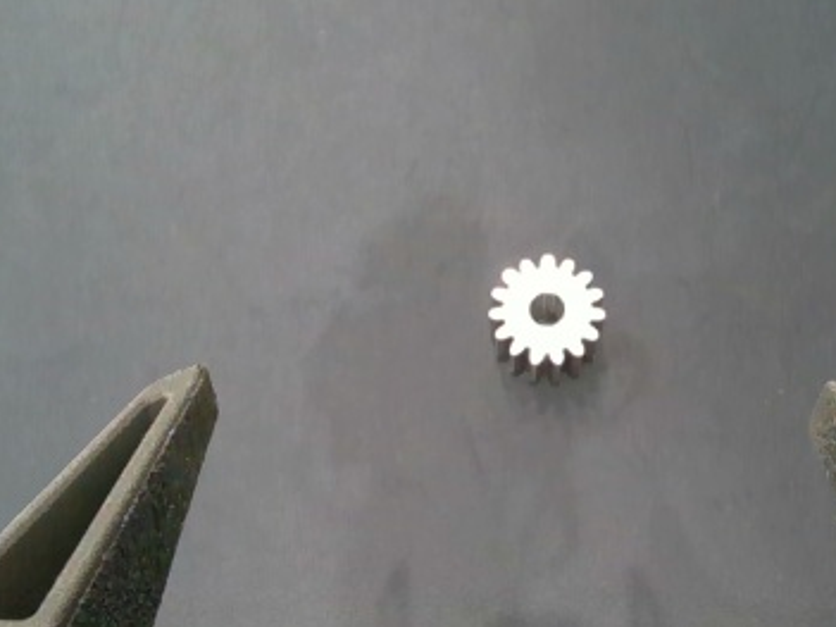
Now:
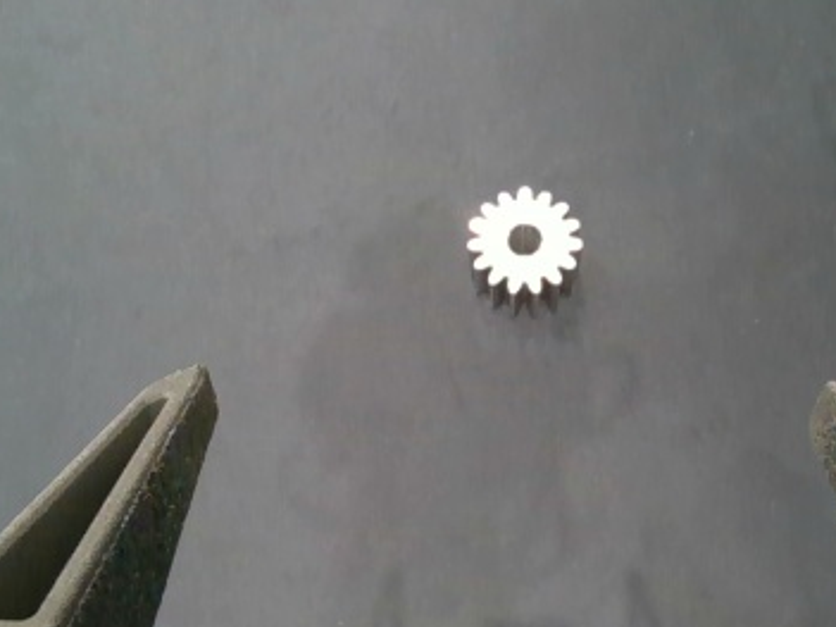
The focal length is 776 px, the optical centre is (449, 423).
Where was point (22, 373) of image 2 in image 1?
[38, 430]
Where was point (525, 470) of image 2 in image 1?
[543, 541]
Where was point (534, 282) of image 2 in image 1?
[556, 353]
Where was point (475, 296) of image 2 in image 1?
[495, 362]
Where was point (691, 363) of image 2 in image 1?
[714, 433]
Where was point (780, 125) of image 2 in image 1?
[807, 187]
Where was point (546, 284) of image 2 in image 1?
[568, 356]
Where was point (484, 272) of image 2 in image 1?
[505, 342]
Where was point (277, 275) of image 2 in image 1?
[295, 335]
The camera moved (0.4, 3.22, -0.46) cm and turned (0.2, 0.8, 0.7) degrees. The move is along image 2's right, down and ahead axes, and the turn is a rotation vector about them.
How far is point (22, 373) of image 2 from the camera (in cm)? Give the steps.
Match in image 1: (38, 430)
Lens distortion: small
Without the rotation = (38, 430) rotated by (-0.2, -0.8, -0.7) degrees = (24, 438)
Disparity in y = 438 - 373 = 65 px
Pixels from centre = 438 - 423 = 15 px
Depth = (focal length × move down - pixels from centre × move ahead) / disparity = (776 × 3.22 - 15 × (-0.46)) / 65 = (2498.72 - (-6.9)) / 65 = 2505.62 / 65 = 38.5 cm
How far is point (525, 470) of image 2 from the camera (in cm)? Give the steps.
Match in image 1: (543, 541)
Lens distortion: small
Without the rotation = (543, 541) rotated by (-0.2, -0.8, -0.7) degrees = (534, 542)
Disparity in y = 542 - 470 = 72 px
Pixels from centre = 542 - 423 = 119 px
Depth = (focal length × move down - pixels from centre × move ahead) / disparity = (776 × 3.22 - 119 × (-0.46)) / 72 = (2498.72 - (-54.74)) / 72 = 2553.46 / 72 = 35.5 cm
